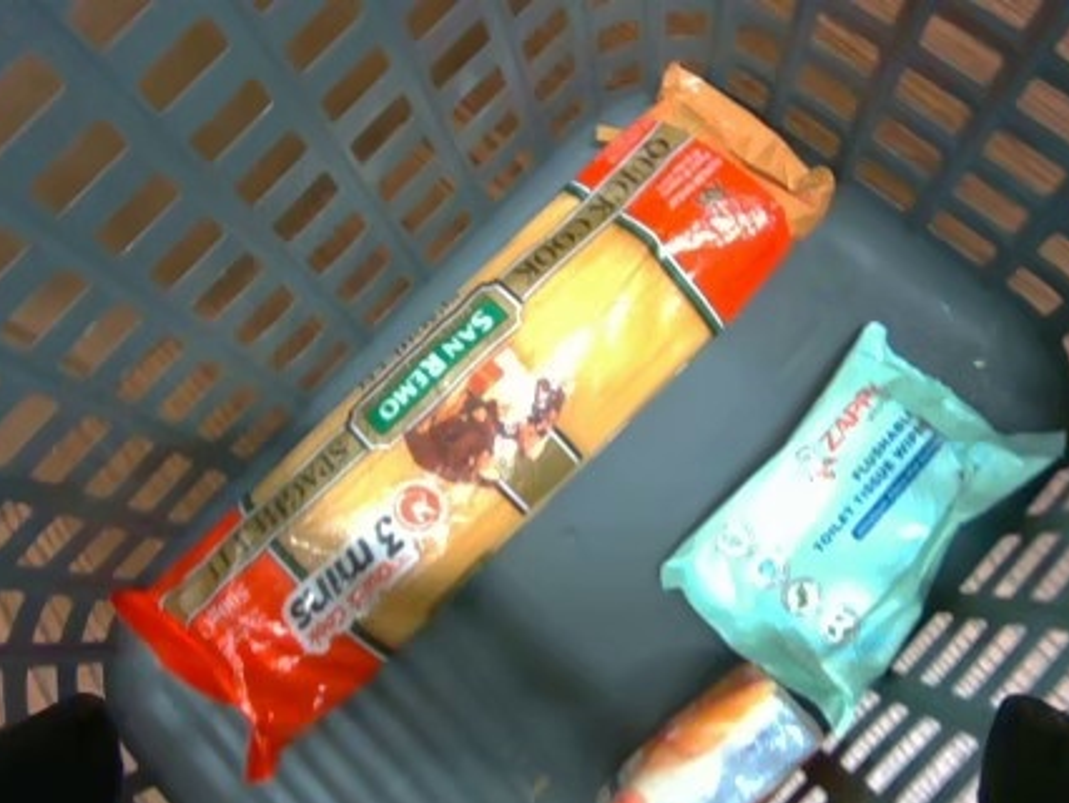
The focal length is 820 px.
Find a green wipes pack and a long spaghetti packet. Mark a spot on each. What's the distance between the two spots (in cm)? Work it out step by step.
Green wipes pack: at (804, 568), depth ≈ 28.9 cm
Long spaghetti packet: at (402, 490), depth ≈ 30.6 cm
Difference in the image plane ≈ 14.7 cm
Depth difference = 30.6 − 28.9 = 1.7 cm
Straight-line distance = √(difference in the image plane² + depth difference²) = √(14.7² + 1.7²) = 14.8 cm
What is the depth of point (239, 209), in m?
0.247
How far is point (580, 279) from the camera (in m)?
0.315
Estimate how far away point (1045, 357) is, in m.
0.305
